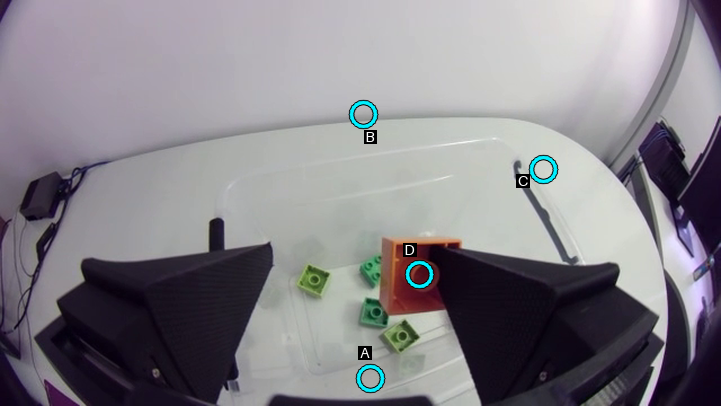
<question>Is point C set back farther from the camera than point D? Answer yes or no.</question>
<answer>Yes</answer>
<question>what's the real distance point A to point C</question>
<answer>Roughly 54 centimeters</answer>
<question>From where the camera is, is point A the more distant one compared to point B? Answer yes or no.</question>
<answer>No</answer>
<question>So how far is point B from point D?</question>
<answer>Roughly 45 centimeters</answer>
